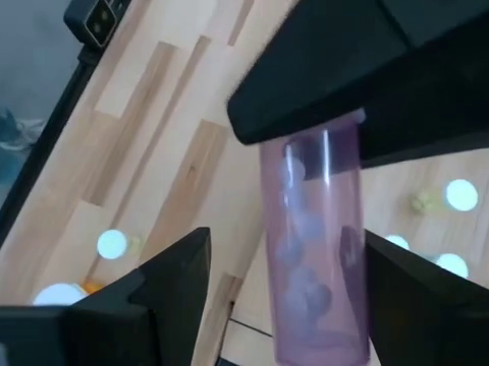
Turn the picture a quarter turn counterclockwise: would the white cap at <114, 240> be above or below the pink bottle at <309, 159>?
below

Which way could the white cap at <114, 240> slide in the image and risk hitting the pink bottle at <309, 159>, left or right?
right

